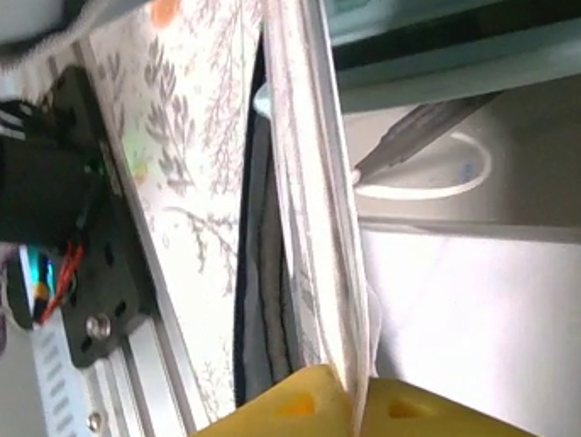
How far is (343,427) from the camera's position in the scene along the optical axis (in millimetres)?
77

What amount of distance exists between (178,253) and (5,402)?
0.624 feet

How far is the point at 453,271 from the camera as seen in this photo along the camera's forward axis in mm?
246

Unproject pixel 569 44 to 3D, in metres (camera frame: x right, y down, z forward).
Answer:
(0.055, -0.034, 0.124)

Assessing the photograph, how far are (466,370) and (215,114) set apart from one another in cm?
19.2

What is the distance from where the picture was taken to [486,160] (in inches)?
7.10

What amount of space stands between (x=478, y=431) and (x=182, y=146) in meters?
0.316

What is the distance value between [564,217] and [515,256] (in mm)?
71

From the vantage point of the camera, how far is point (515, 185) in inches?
6.79

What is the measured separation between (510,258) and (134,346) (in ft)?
0.729

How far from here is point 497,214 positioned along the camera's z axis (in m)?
0.176

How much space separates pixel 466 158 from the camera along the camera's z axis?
185mm

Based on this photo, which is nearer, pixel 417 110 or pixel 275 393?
pixel 275 393

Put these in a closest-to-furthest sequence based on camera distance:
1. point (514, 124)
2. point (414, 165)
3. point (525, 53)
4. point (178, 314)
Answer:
point (525, 53) < point (514, 124) < point (414, 165) < point (178, 314)

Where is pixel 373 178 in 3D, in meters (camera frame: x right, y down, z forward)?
(0.027, -0.013, 0.210)

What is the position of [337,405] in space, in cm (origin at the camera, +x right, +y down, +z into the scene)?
(0.6, 2.3, 8.2)

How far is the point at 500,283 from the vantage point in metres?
0.232

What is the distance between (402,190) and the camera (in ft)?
0.661

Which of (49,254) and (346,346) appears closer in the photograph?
(346,346)

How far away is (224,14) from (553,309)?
0.241 m

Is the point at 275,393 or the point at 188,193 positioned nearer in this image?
the point at 275,393

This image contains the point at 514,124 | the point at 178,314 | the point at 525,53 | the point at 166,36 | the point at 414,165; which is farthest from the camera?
the point at 166,36

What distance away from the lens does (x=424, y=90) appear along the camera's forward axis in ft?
0.498
